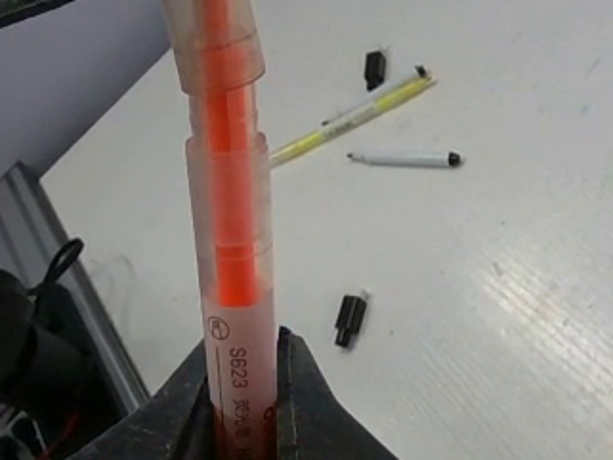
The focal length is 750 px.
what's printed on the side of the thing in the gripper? s623 and some other characters
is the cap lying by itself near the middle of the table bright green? no, that cap is black.
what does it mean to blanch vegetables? boil briefly, then chill in ice water
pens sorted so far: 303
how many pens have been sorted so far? 303 pens have been sorted so far.
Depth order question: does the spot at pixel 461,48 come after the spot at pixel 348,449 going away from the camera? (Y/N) Y
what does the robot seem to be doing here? it looks like it's picking up and moving pens around a table.
